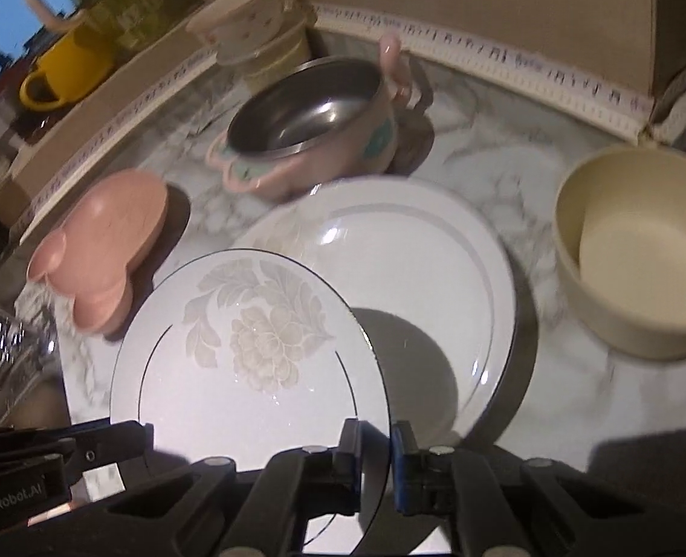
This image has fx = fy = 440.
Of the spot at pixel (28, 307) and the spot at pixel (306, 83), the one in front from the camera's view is the spot at pixel (306, 83).
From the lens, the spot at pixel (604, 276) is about 229 millimetres away.
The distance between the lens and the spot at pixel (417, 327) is 245 millimetres.
